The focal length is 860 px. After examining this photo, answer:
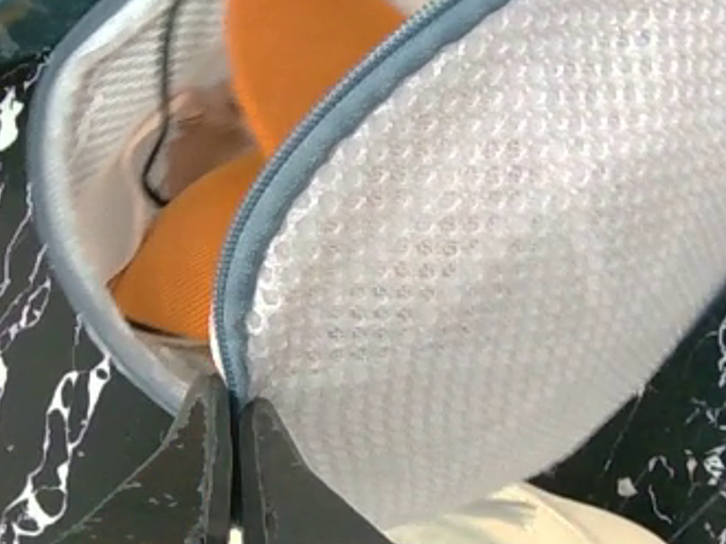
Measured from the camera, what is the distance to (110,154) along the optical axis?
0.226 metres

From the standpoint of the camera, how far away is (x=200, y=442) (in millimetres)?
111

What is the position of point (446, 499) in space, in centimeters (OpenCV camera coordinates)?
(1.7, 4.8, 18.2)

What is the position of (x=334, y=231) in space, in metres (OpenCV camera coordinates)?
(-0.005, -0.006, 0.130)

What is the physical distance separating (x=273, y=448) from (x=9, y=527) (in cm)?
31.5

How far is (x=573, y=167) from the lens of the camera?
5.86 inches

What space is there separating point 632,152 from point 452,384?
0.051 m

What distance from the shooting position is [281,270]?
0.128 meters

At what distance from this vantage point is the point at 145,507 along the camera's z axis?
3.50 inches

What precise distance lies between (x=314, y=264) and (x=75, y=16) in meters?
0.373

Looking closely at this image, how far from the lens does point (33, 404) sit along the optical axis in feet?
1.283

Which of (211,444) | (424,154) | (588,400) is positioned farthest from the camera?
(588,400)

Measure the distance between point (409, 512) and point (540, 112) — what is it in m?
0.085

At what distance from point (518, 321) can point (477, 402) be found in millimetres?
18

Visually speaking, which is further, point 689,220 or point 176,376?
point 176,376

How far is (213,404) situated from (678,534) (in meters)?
0.234

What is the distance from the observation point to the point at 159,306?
0.229 m

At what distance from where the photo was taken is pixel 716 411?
32.0 centimetres

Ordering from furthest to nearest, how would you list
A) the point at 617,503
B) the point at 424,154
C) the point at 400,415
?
the point at 617,503 > the point at 400,415 > the point at 424,154

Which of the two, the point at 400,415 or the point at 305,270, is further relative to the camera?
the point at 400,415

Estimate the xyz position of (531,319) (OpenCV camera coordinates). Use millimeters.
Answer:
(30, 9, 162)

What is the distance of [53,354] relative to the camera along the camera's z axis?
1.306ft

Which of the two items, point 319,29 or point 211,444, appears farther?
point 319,29
